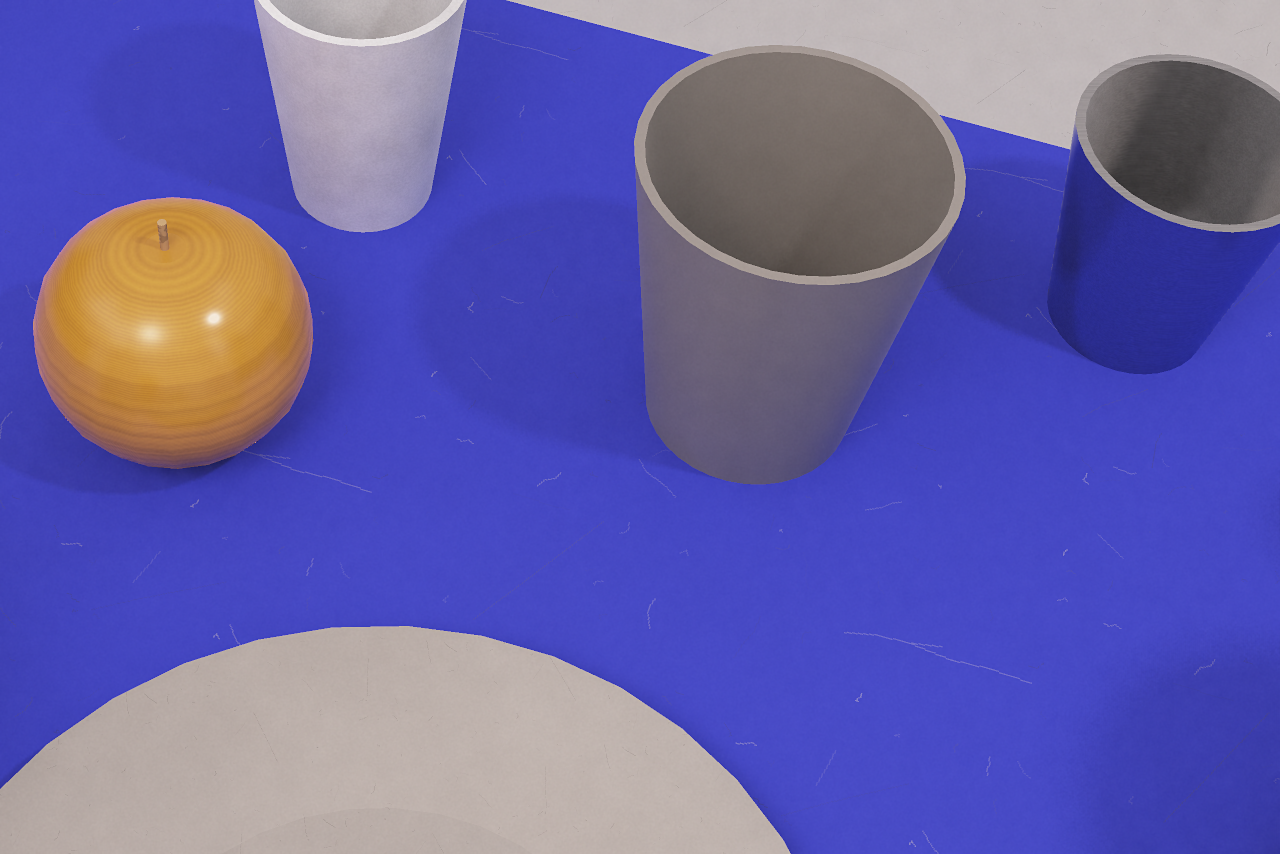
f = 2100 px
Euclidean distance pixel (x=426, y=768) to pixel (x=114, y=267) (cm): 16.1
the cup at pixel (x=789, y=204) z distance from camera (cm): 63.9
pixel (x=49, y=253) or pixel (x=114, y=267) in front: pixel (x=114, y=267)
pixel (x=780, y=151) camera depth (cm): 62.6
